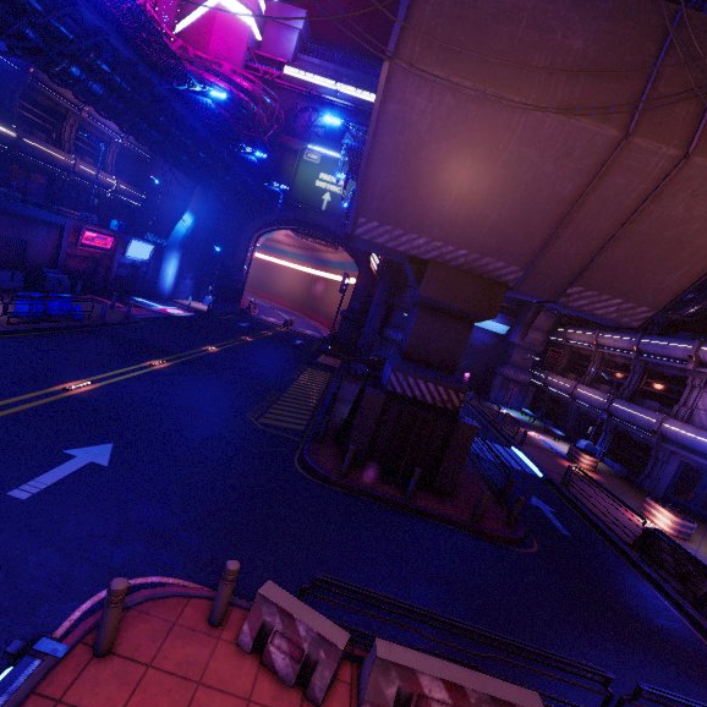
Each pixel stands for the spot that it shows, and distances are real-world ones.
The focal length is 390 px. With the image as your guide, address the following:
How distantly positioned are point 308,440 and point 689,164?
13.0m

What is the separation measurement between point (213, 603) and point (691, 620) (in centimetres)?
1345

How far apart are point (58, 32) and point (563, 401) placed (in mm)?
40366

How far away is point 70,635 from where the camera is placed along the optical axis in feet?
16.4

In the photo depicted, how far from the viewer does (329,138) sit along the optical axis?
141 feet

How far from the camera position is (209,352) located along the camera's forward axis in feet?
75.3

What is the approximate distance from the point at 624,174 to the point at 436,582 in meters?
10.8

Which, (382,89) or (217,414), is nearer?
(382,89)

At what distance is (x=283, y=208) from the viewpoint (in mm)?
37500

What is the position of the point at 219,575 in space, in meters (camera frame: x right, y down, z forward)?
(-2.51, 4.15, 7.08)

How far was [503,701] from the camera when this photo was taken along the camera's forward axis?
17.4ft

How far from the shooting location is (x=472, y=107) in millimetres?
9641

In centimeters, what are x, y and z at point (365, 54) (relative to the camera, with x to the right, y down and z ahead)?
(127, -3501, 4728)

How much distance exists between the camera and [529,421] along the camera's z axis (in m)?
35.4

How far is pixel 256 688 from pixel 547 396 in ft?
127

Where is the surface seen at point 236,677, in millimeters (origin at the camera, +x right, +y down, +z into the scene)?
(-1624, 4488, 5218)

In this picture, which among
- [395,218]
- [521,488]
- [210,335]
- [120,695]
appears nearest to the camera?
[120,695]

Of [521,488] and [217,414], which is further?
[521,488]

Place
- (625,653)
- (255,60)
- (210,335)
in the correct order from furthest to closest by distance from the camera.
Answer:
(255,60) → (210,335) → (625,653)

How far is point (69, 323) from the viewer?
18.7 meters

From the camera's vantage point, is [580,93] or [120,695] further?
[580,93]

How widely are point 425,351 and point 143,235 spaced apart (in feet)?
96.6

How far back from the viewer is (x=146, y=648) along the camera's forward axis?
17.0 ft
